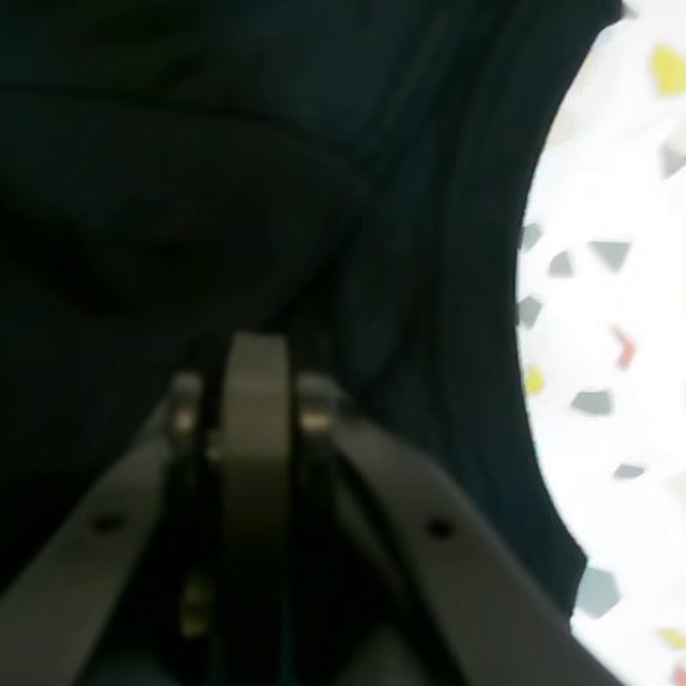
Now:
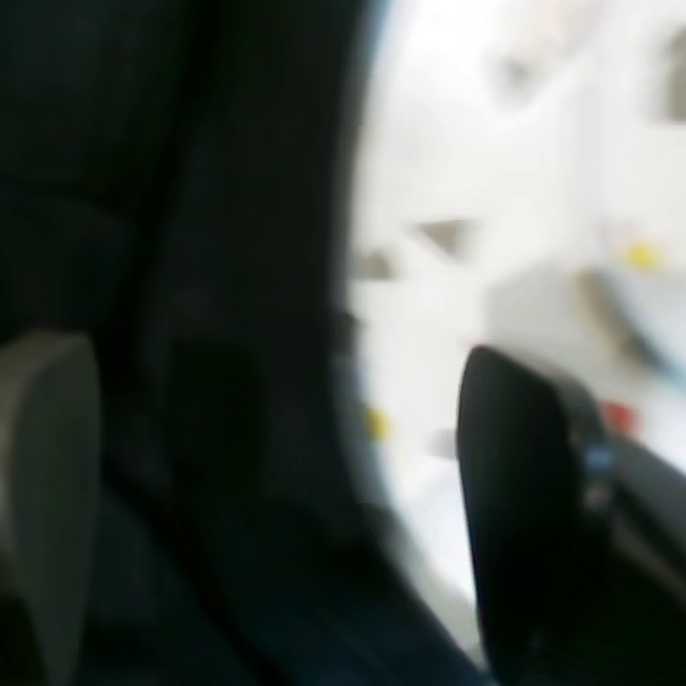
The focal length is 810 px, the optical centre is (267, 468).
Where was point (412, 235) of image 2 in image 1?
[590, 248]
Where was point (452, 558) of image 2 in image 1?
[578, 493]
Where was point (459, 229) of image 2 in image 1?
[621, 249]
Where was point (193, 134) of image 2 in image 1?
[451, 153]
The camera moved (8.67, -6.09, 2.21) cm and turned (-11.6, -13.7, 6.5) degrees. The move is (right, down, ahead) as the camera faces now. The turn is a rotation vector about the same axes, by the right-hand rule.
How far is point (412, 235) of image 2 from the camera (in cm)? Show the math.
In image 1: (590, 248)
Lens distortion: small
With the camera's turn undone = (590, 248) rotated by (11.6, 13.7, -6.5) degrees = (844, -48)
Shift in x = 844 - 412 = 432 px
Pixels from centre = 844 - 267 = 577 px
Depth = (focal length × move right - pixels from centre × move ahead) / shift = (810 × 8.67 - 577 × 2.21) / 432 = (7022.7 - 1275.17) / 432 = 5747.53 / 432 = 13.3 cm
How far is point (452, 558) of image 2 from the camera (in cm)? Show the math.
In image 1: (578, 493)
Lens distortion: small
With the camera's turn undone = (578, 493) rotated by (11.6, 13.7, -6.5) degrees = (829, 265)
Shift in x = 829 - 452 = 377 px
Pixels from centre = 829 - 267 = 562 px
Depth = (focal length × move right - pixels from centre × move ahead) / shift = (810 × 8.67 - 562 × 2.21) / 377 = (7022.7 - 1242.02) / 377 = 5780.68 / 377 = 15.3 cm
